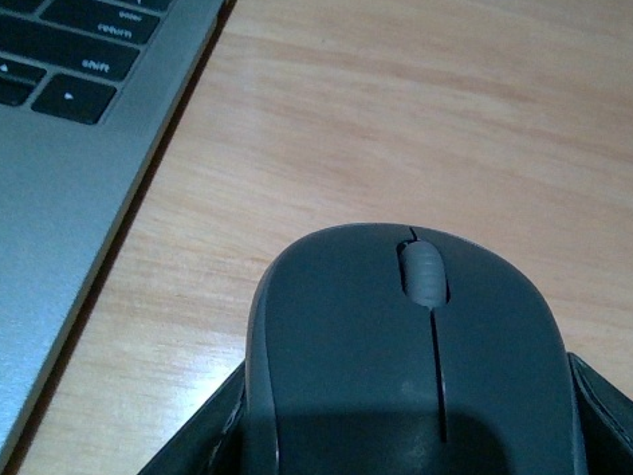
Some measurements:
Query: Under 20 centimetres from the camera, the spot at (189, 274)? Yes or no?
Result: Yes
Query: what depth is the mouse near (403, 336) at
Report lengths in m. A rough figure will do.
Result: Its depth is about 0.08 metres.
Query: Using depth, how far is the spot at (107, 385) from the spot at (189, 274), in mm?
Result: Best guess: 33 millimetres.
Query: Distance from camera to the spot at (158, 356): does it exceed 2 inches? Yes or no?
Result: Yes
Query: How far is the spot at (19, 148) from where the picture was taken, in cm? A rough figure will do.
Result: I'd say 14 centimetres.
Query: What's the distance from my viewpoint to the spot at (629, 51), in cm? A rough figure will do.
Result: It's 25 centimetres away.
